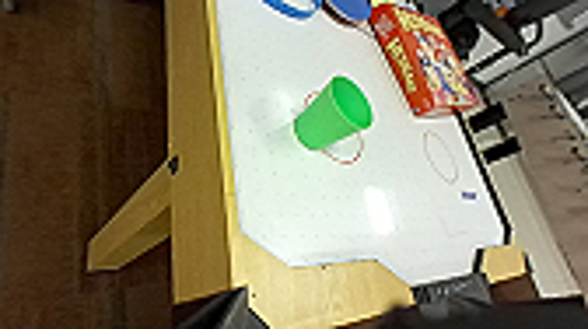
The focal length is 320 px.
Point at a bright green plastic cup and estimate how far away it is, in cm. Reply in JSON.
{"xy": [334, 117], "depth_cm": 39.0}
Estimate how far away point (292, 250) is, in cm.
36.1
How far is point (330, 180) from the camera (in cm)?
45.5
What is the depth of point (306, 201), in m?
0.41
